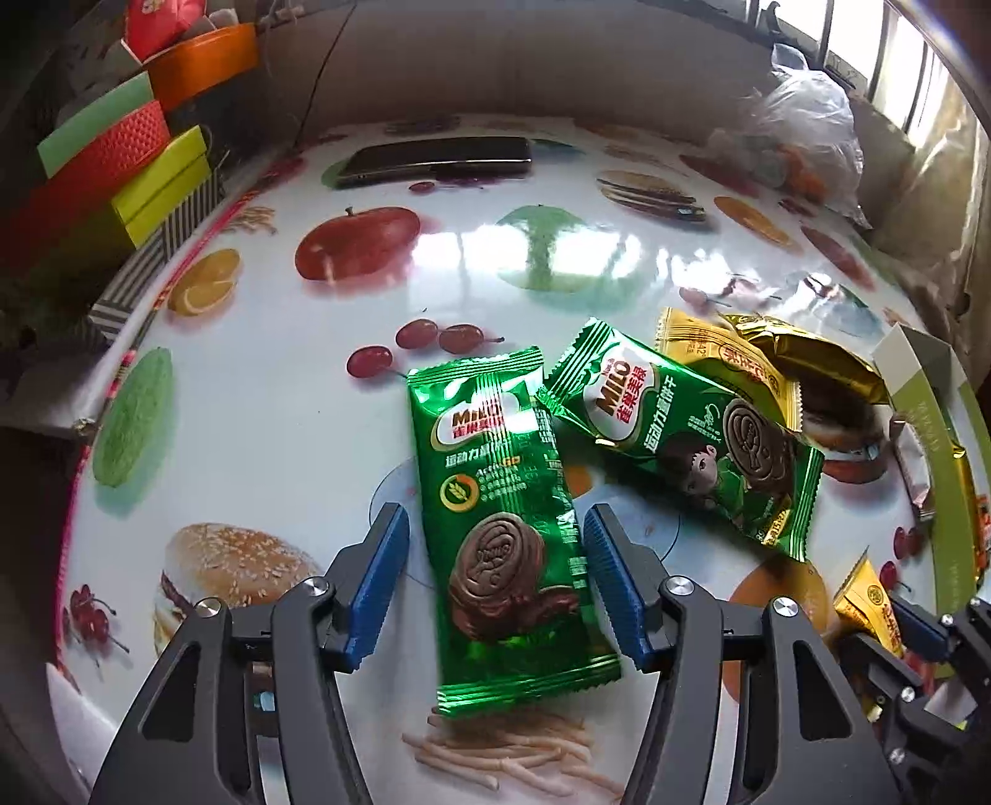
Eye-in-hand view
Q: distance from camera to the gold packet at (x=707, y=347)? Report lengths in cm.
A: Estimated at 14.3 centimeters.
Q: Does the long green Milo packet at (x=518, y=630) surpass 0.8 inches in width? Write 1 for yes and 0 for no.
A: 1
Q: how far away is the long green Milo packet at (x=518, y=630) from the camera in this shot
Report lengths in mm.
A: Estimated at 97 millimeters.
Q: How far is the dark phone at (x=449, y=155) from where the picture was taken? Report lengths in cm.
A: It's roughly 26.2 centimeters from the lens.
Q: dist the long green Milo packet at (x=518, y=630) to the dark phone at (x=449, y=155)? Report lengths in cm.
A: It's about 32.6 centimeters.
